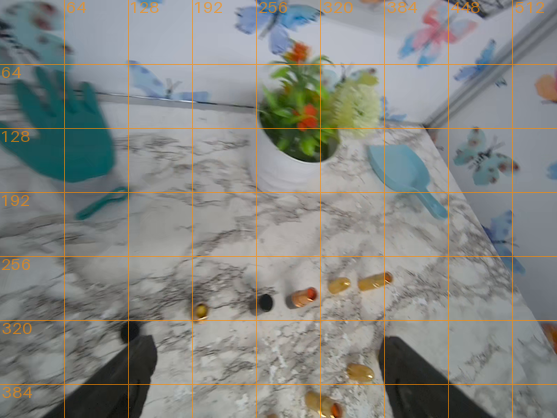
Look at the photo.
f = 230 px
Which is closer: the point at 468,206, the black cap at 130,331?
the black cap at 130,331

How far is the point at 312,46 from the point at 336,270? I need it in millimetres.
about 373 mm

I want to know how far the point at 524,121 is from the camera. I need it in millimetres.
about 553 mm

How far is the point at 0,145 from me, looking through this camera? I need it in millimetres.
about 278 mm

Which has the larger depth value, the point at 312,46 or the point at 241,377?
the point at 312,46

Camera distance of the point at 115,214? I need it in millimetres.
about 299 mm

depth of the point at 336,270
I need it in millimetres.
about 386 mm

